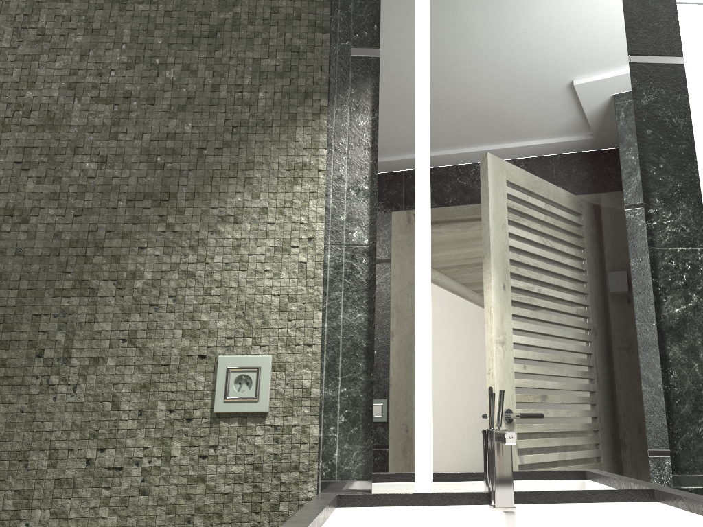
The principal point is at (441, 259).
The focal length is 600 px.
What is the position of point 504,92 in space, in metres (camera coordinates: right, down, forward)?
(0.17, -0.44, 1.59)

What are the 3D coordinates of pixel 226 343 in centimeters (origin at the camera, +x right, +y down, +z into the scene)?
(-51, 20, 142)

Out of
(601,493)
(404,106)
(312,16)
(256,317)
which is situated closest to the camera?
(601,493)

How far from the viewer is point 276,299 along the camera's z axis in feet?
4.78

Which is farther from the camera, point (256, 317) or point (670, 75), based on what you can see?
point (670, 75)

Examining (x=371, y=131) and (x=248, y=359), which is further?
(x=371, y=131)

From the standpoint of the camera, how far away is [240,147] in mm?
1551

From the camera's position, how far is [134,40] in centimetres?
161

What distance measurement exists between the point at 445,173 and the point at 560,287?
15.9 inches

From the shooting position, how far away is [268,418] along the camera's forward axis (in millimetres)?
1381

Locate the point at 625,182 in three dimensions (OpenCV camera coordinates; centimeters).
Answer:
(47, -20, 154)

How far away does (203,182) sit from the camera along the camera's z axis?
1.52m

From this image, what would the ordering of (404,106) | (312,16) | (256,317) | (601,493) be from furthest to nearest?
(312,16), (404,106), (256,317), (601,493)

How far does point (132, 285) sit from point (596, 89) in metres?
1.28

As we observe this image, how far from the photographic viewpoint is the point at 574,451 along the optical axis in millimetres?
1360

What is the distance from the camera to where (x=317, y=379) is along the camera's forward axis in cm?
141

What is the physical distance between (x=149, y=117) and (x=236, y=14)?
0.38 m

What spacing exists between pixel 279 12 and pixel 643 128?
1055mm

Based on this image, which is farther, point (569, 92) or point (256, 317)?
point (569, 92)

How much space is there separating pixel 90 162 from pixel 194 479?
831 mm

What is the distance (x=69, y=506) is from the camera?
131 cm

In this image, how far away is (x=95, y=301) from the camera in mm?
1428

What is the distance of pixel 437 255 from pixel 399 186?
20 cm
